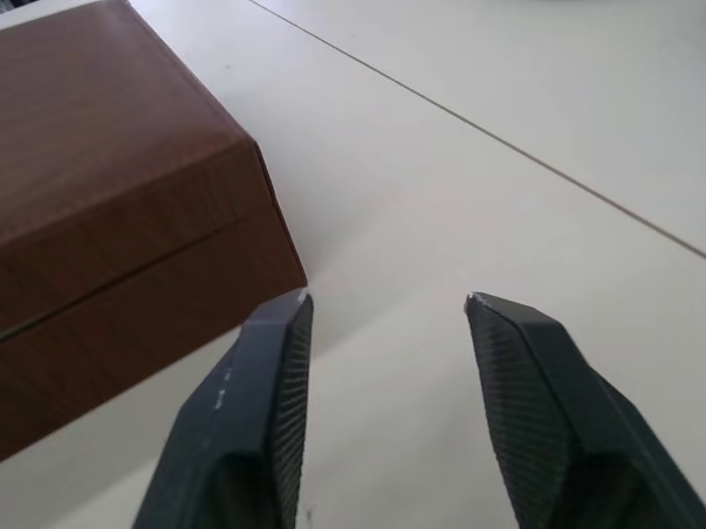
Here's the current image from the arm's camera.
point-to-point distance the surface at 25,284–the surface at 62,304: 1.3 cm
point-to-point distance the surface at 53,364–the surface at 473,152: 20.6 cm
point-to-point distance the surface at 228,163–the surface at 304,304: 7.3 cm
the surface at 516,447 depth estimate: 7.3 cm
